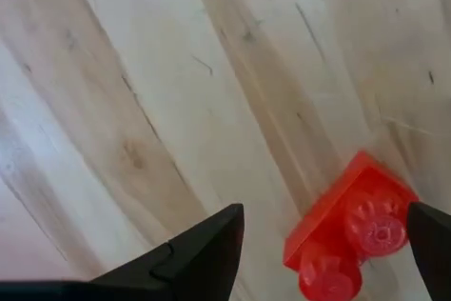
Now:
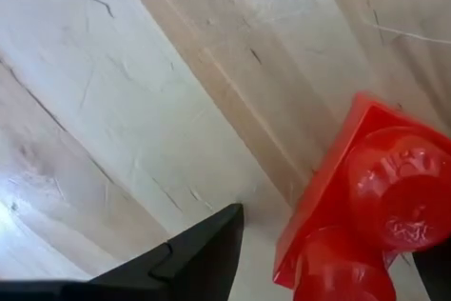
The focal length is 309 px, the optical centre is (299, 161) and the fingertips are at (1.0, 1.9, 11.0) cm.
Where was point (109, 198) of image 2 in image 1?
[176, 188]
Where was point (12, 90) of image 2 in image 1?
[132, 108]
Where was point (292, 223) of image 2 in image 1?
[300, 227]
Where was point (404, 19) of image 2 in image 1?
[397, 112]
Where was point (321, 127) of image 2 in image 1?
[331, 167]
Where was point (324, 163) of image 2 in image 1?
[330, 192]
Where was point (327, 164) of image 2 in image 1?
[332, 193]
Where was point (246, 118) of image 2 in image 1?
[284, 154]
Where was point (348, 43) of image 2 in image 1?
[359, 119]
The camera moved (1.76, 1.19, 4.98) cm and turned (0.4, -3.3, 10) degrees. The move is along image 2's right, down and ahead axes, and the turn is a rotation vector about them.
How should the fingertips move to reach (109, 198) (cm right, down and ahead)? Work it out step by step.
Same point in image 1: (176, 188)
Lens distortion: small
With the camera's turn undone = (176, 188) rotated by (-0.4, 3.3, -10) degrees = (203, 209)
Disparity in x = 203 − 109 = 94 px
Pixels from centre = 203 − 299 = -96 px
Depth = (focal length × move right − pixels from centre × move ahead) / disparity = (309 × 1.76 − (-96) × 4.98) / 94 = (543.84 − (-478.08)) / 94 = 1021.92 / 94 = 10.9 cm
Right of the camera = (x − centre x) × depth / focal length = (109 − 299) × 10.9 / 309 = -6.7 cm
Down from the camera = (y − centre y) × depth / focal length = (198 − 161) × 10.9 / 309 = 1.3 cm
Offset = (right, down, depth) − fingertips = (-6.7, 1.3, 10.9) − (1.0, 1.9, 11.0) = (-7.7, -0.6, -0.1) cm
Would the fingertips close on that exact spot? no
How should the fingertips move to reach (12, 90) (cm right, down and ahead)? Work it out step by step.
Same point in image 1: (132, 108)
Lens distortion: small
With the camera's turn undone = (132, 108) rotated by (-0.4, 3.3, -10) degrees = (148, 139)
Disparity in x = 148 − 12 = 136 px
Pixels from centre = 148 − 299 = -151 px
Depth = (focal length × move right − pixels from centre × move ahead) / disparity = (309 × 1.76 − (-151) × 4.98) / 136 = (543.84 − (-751.98)) / 136 = 1295.82 / 136 = 9.5 cm
Right of the camera = (x − centre x) × depth / focal length = (12 − 299) × 9.5 / 309 = -8.8 cm
Down from the camera = (y − centre y) × depth / focal length = (90 − 161) × 9.5 / 309 = -2.2 cm
Offset = (right, down, depth) − fingertips = (-8.8, -2.2, 9.5) − (1.0, 1.9, 11.0) = (-9.8, -4.1, -1.5) cm
Would the fingertips close on that exact spot? no
